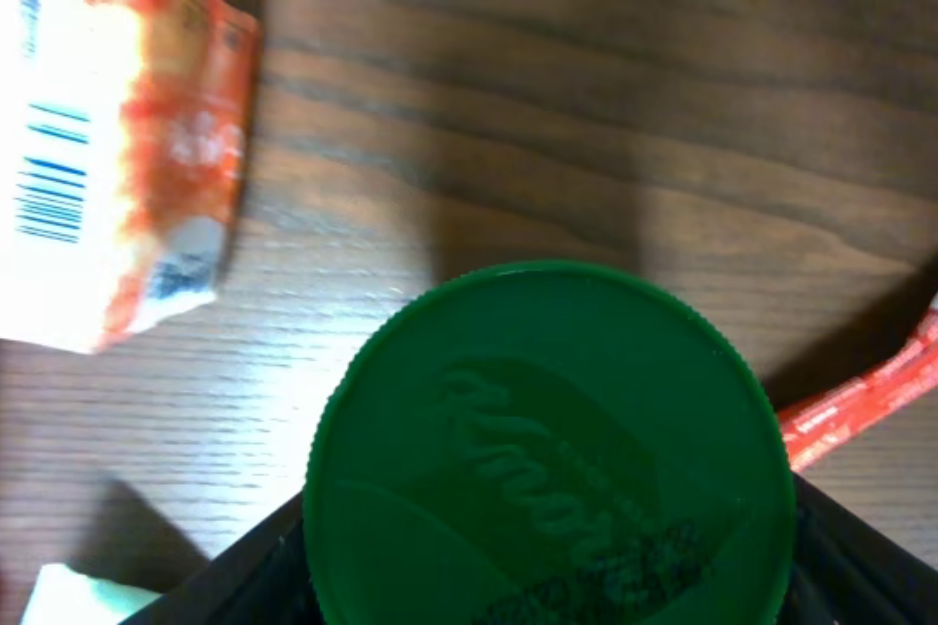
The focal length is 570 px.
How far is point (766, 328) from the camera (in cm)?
17.8
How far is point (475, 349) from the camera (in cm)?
7.3
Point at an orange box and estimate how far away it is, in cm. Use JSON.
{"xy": [118, 165], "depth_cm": 9.9}
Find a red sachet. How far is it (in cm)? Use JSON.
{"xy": [898, 375], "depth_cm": 16.4}
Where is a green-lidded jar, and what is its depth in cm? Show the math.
Location: (551, 441)
Opposite edges: (315, 442), (780, 442)
Apparent size = 780 - 315 = 465 px
Real size: about 5.9 cm
Depth = focal length * real size / apparent size = 570 * 5.9 / 465 = 7.2 cm
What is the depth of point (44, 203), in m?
0.097
